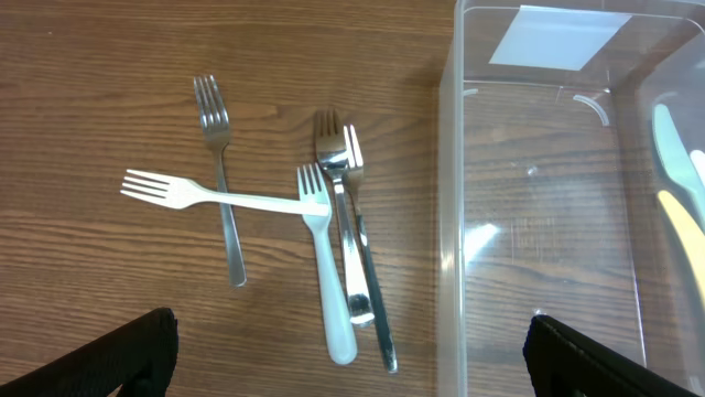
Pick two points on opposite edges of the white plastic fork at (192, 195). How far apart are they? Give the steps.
True size ≈ 17.6 cm
Edges: (122, 184), (319, 216)
Size in pixels = √((319 - 122)² + (216 - 184)²) = 200 px
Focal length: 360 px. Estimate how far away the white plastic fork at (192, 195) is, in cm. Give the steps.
Distance = focal length × true size / size in pixels = 360 × 17.6 / 200 = 31.7 cm
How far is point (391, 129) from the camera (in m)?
0.324
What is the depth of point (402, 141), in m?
0.321
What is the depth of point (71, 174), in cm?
31.3
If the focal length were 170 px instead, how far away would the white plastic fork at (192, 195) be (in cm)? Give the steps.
Distance = focal length × true size / size in pixels = 170 × 17.6 / 200 = 15.0 cm
